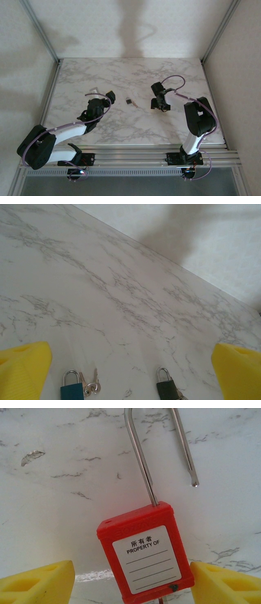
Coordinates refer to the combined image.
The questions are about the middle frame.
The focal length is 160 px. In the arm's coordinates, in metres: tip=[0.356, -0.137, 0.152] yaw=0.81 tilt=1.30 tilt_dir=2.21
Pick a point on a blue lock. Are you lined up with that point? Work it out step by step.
Blue lock: pixel (72, 390)
Going straight down, the gripper lands at: (73, 393)
Error right in the image: about -0.002 m
Error up in the image: about 0.004 m
Image right, in the arm's axes = (cos(yaw), sin(yaw)) = (cos(0.81), sin(0.81)) = (0.689, 0.724)
Image up, in the arm's axes = (-sin(yaw), cos(yaw)) = (-0.724, 0.689)
Move = error right * image right + error up * image up = -0.002 * (0.689, 0.724) + 0.004 * (-0.724, 0.689) = (-0.004, 0.001) m
New position = tip + move = (0.356, -0.137) + (-0.004, 0.001) = (0.352, -0.136) m
Distance to move = sqrt((-0.004)^2 + 0.001^2) = 0.004 m
Lined up (within 0.02 m)? 0.004 < 0.02, so yes
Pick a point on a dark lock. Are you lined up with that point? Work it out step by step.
Dark lock: pixel (167, 388)
Going straight down, the gripper lands at: (73, 393)
Error right in the image: about 0.138 m
Error up in the image: about 0.022 m
Image right, in the arm's axes = (cos(yaw), sin(yaw)) = (cos(0.81), sin(0.81)) = (0.689, 0.724)
Image up, in the arm's axes = (-sin(yaw), cos(yaw)) = (-0.724, 0.689)
Move = error right * image right + error up * image up = 0.138 * (0.689, 0.724) + 0.022 * (-0.724, 0.689) = (0.079, 0.115) m
New position = tip + move = (0.356, -0.137) + (0.079, 0.115) = (0.435, -0.022) m
Distance to move = sqrt(0.079^2 + 0.115^2) = 0.140 m
Lined up (within 0.02 m)? 0.140 >= 0.02, so no
